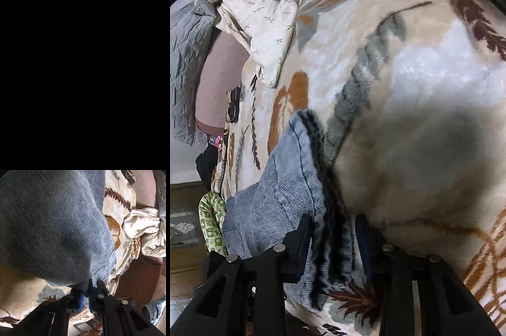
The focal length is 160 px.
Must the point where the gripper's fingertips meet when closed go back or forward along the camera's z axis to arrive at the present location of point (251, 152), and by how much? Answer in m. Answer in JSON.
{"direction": "forward", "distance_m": 0.174}

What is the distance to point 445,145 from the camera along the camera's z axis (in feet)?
0.245

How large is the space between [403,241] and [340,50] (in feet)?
0.582

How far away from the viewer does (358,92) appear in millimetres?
116

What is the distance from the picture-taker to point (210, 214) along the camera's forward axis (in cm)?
55.7

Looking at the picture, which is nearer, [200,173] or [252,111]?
[252,111]

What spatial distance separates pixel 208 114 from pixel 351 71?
0.634 metres

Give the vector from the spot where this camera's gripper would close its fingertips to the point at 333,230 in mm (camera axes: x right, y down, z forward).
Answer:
(0, 6, -6)

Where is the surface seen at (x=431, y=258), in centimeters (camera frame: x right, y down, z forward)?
(4.8, 4.5, 6.0)

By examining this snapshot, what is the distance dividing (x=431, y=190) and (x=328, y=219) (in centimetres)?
7.5

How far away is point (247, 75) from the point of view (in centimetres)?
32.9

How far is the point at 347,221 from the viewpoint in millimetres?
128

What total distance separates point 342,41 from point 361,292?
254 mm

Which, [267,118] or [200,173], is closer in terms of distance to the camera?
[267,118]

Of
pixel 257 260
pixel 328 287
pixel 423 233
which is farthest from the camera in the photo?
pixel 328 287

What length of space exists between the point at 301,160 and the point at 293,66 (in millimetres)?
148

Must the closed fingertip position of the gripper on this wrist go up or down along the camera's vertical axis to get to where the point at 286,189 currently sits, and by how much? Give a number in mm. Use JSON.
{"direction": "up", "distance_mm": 25}

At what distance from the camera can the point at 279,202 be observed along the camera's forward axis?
0.440ft

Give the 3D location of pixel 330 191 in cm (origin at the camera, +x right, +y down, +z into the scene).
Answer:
(-0.6, 2.0, 13.4)

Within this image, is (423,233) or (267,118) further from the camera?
(267,118)

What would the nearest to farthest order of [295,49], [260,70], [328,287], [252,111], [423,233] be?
[423,233], [328,287], [295,49], [260,70], [252,111]

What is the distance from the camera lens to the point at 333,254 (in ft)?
0.406

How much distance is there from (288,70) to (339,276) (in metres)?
0.264

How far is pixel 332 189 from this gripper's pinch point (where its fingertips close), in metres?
0.027

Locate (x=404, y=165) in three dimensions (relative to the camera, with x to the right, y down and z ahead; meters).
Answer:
(0.043, -0.002, 0.095)

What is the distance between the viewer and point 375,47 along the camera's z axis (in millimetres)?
101

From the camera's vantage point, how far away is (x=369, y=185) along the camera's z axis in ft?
0.382
